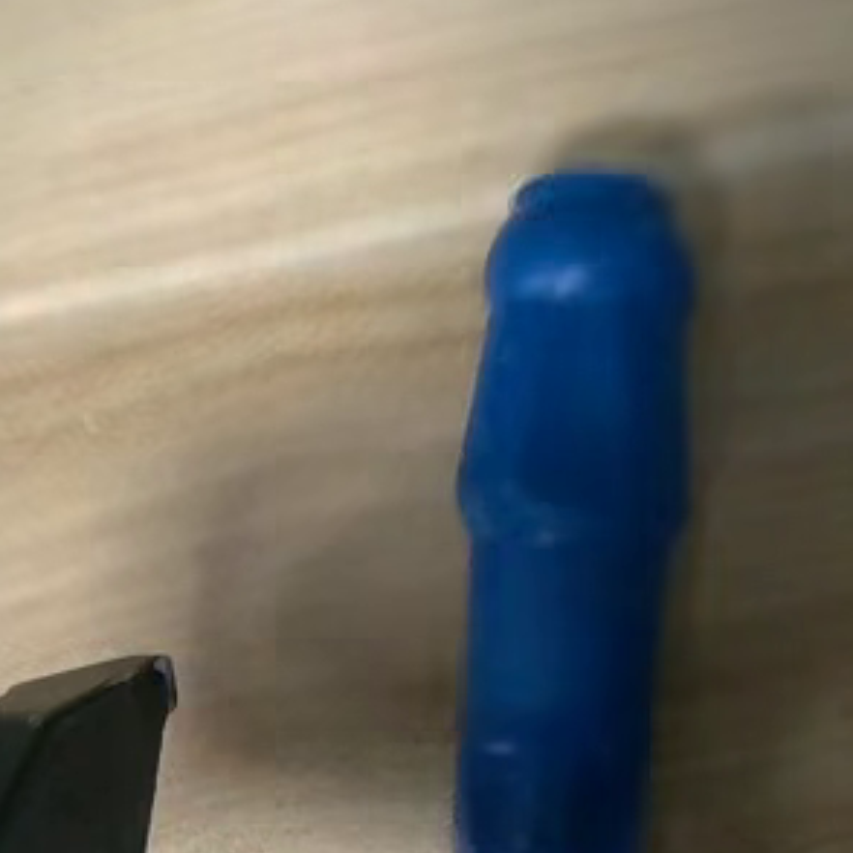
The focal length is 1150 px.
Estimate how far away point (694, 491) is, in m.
0.110
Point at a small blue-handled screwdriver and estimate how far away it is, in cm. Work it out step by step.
Position in the image: (561, 741)
Endpoints: (468, 666), (653, 684)
Apparent span = √((653 − 468)² + (684 − 666)²) = 186 px
Physical span ≈ 1.6 cm
Depth = focal length × physical span / apparent span = 1150 × 1.6 / 186 = 9.9 cm
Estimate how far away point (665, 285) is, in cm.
9.9
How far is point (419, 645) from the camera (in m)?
0.114
